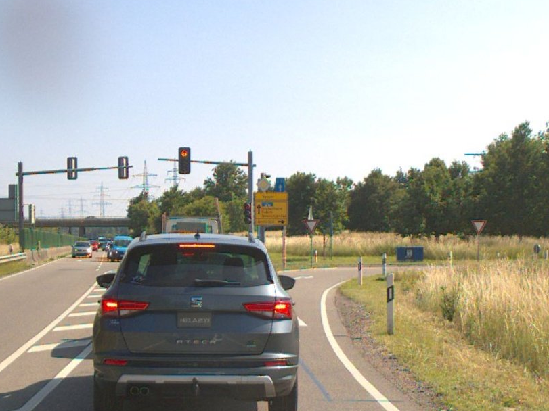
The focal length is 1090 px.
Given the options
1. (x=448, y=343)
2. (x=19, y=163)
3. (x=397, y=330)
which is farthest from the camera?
(x=19, y=163)

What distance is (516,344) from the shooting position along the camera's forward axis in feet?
55.7

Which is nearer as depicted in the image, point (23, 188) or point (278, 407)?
point (278, 407)

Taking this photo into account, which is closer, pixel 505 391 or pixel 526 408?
pixel 526 408

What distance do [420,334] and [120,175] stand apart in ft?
176

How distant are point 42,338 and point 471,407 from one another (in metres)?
8.82

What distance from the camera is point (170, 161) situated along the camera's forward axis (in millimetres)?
59696

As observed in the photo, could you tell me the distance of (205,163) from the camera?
60008 millimetres

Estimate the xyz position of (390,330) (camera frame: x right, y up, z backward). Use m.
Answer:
(2.07, -2.13, -19.60)

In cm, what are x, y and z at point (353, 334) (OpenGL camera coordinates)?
(145, -225, -2002)

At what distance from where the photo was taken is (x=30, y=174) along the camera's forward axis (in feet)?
227

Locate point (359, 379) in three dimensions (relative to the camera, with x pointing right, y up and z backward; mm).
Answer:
(992, -1951, -12792)

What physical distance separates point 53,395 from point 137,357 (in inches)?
97.6

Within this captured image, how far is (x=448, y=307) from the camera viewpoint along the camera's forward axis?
76.3 feet

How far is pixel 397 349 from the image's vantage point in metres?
16.7

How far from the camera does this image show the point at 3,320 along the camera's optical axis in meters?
21.3

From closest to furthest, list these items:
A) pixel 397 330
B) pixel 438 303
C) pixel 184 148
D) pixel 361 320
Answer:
1. pixel 397 330
2. pixel 361 320
3. pixel 438 303
4. pixel 184 148

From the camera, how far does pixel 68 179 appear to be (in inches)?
2762

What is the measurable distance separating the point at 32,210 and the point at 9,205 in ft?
22.7

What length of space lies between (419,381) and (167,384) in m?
4.90

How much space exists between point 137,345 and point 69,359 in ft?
19.0

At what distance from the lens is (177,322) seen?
8.96m
